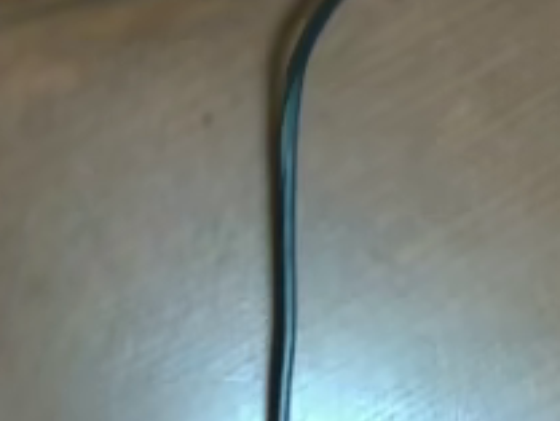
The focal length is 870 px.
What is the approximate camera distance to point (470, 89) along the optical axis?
0.239 m

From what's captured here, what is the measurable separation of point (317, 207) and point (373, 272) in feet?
0.078

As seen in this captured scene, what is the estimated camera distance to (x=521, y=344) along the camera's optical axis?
247 millimetres

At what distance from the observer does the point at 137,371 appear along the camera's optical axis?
231 millimetres

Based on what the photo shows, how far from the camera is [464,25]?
0.237 metres

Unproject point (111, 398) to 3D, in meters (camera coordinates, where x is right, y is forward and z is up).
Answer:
(-0.041, 0.230, -0.047)

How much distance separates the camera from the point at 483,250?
24.3 centimetres

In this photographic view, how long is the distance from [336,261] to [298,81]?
0.049 m

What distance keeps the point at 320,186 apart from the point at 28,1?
8.4cm

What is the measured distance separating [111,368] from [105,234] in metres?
0.034

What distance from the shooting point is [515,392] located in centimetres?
24.8

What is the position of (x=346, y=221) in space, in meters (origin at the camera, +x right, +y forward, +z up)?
(0.019, 0.236, -0.003)

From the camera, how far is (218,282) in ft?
0.761

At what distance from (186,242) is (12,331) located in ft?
0.149

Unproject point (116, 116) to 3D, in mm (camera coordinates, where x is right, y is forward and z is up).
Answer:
(-39, 225, 23)

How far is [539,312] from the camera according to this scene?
0.248 m

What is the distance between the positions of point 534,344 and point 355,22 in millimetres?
106

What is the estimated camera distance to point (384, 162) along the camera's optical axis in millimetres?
237
